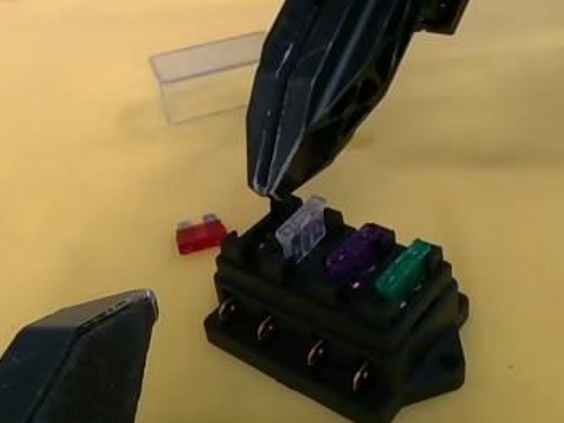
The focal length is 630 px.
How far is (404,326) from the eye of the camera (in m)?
0.15

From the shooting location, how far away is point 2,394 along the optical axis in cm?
6.7

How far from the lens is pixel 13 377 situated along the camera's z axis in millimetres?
69

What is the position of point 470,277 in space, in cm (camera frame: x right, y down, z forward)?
(5.7, 2.0, 18.7)

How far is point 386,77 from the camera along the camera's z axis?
0.17m

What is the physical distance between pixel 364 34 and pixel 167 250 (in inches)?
4.05

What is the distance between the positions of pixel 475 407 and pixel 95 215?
0.15 m

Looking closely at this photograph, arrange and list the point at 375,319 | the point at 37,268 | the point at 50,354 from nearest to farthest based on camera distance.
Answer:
the point at 50,354
the point at 375,319
the point at 37,268

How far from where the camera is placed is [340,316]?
15.1 cm

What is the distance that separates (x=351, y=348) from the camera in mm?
153

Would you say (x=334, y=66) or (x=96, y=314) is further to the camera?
(x=334, y=66)

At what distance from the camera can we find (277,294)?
0.16 m

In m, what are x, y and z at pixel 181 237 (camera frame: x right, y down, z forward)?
(-0.034, 0.009, 0.219)

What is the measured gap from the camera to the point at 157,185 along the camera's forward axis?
25.3cm

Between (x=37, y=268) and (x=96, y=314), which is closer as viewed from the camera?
(x=96, y=314)

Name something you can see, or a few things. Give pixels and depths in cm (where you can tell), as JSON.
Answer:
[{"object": "pale greyish fuse", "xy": [300, 226], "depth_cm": 16.3}, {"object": "fuse box", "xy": [337, 319], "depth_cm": 15.2}, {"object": "clear cover", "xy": [210, 76]}]

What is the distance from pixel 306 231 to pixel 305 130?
0.03 metres
